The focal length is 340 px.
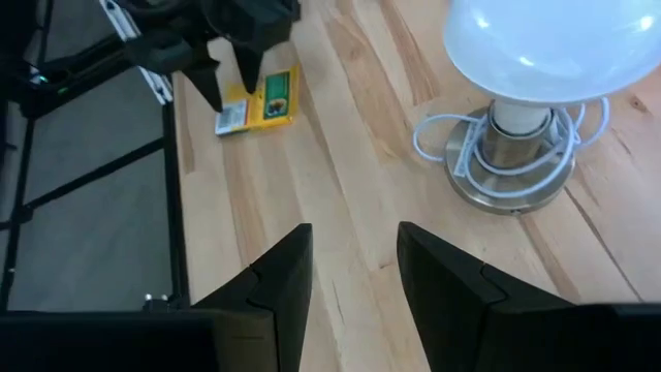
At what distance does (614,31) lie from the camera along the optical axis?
13.9 cm

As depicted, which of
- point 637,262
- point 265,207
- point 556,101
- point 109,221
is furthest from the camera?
point 109,221

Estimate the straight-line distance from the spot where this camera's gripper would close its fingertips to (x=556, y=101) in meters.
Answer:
0.105

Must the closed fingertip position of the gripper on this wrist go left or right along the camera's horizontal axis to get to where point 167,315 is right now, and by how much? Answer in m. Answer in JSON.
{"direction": "left", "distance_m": 0.028}

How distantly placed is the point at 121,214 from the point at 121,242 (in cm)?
14.1

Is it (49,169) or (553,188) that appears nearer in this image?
(553,188)

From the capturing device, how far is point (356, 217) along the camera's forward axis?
320mm

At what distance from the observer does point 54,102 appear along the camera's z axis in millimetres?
556

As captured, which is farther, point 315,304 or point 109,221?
point 109,221

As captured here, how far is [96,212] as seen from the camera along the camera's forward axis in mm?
1640

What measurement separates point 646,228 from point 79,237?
2003mm

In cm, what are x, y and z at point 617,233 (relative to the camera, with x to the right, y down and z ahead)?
(21.6, 3.8, 25.0)

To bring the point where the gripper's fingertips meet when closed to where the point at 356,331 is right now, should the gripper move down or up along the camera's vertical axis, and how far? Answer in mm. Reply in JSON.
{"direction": "down", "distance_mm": 107}

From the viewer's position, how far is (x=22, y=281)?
5.343ft

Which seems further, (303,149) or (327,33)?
(327,33)

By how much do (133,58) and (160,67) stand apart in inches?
1.13

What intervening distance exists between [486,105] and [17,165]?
262.9 cm

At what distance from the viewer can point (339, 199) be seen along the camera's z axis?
0.332 m

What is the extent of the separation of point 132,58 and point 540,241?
36.9 centimetres

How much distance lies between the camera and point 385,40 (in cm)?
38.4

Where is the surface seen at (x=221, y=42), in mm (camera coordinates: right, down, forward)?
(-153, -199, 479)

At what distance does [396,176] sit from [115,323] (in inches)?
11.85

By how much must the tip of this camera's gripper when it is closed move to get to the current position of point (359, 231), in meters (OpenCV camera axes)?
(0.018, 0.027, 0.205)

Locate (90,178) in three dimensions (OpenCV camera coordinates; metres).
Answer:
(-1.247, -0.024, 1.747)

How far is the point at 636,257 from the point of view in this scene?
24.1 cm

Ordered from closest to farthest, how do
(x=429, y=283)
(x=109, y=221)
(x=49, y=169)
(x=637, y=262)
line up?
(x=429, y=283)
(x=637, y=262)
(x=109, y=221)
(x=49, y=169)

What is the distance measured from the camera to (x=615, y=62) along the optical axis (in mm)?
137
